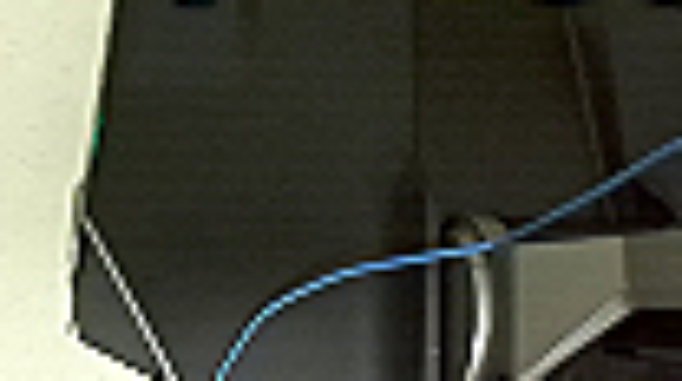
camera range gap pixel (422, 160) over pixel (449, 298) - 11.4 cm.
camera-to-pixel (16, 62) distance - 68.3 cm.
pixel (127, 285) z distance from camera - 38.5 cm.
